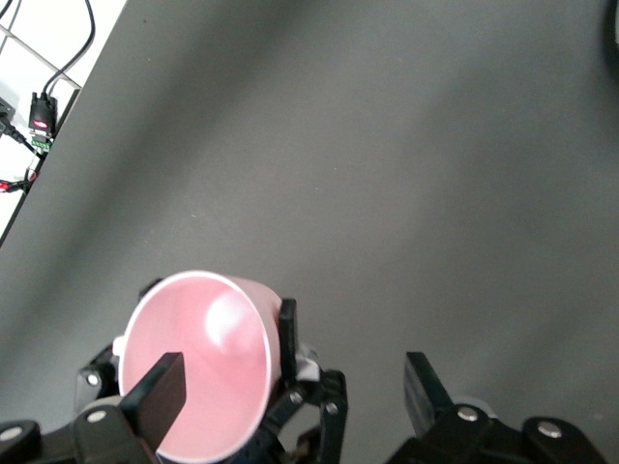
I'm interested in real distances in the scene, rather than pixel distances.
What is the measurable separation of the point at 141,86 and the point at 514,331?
705mm

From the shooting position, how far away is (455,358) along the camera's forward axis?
25.46 inches

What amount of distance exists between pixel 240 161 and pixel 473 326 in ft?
1.529

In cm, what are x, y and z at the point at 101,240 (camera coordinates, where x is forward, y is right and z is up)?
(64.4, -36.6, -1.2)

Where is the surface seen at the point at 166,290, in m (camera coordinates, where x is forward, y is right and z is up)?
(0.221, -0.086, -0.034)

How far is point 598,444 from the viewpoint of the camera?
26.53 inches

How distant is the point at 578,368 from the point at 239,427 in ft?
2.173

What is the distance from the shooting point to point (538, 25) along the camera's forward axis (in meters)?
0.473

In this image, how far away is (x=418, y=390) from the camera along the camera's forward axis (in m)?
0.126

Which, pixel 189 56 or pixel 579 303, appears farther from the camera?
pixel 579 303

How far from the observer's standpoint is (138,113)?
565mm

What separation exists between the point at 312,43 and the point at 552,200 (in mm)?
411

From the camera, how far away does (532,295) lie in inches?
23.40

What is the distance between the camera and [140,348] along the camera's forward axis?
0.212m

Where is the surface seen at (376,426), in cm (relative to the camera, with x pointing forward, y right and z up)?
(71.4, 12.4, -37.1)

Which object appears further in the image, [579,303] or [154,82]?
[579,303]

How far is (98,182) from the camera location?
609 millimetres

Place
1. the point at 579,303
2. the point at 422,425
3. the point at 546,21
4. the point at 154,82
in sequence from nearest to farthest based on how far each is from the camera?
the point at 422,425
the point at 546,21
the point at 154,82
the point at 579,303

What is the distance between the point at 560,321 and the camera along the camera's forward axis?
1.983ft

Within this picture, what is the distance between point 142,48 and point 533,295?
70.3cm

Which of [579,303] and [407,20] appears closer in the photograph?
[407,20]

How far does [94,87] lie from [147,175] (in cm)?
14.8

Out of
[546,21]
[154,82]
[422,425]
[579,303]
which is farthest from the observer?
[579,303]
